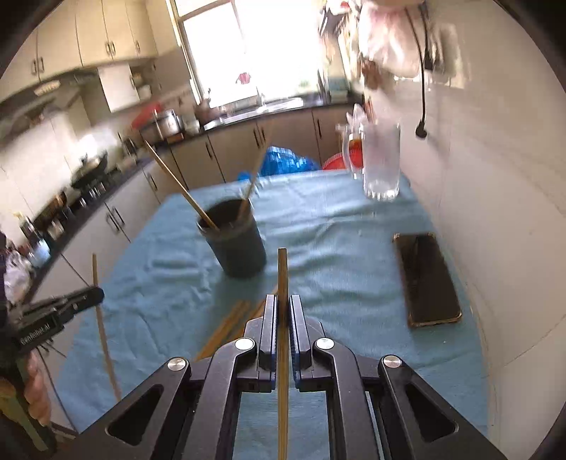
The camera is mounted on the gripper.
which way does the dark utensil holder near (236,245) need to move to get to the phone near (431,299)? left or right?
right
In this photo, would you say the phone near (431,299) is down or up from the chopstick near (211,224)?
down
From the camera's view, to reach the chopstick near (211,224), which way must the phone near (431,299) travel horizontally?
left
